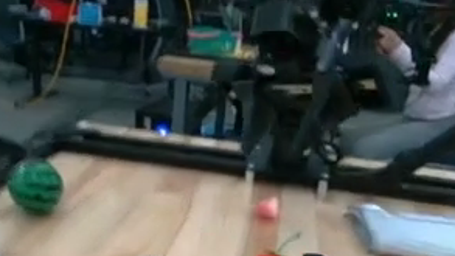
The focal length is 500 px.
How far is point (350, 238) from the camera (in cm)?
59.5
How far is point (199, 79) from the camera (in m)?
2.053
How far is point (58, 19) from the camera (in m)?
4.297
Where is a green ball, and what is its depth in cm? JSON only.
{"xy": [36, 185], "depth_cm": 57.0}
